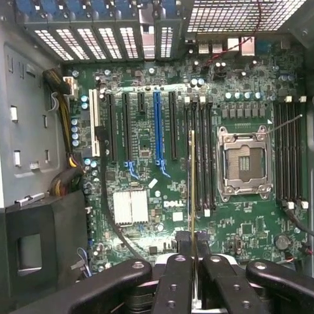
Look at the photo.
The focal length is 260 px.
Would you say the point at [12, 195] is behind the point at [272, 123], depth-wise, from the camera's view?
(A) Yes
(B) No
(B)

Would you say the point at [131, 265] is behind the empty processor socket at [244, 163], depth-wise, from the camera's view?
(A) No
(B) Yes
(A)

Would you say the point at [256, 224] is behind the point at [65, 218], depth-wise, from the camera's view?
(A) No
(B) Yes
(B)

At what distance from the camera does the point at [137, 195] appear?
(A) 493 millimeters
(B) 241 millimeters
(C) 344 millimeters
(C)

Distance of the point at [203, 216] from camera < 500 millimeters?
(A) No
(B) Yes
(B)

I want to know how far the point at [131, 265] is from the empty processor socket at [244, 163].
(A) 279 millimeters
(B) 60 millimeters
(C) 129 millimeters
(A)

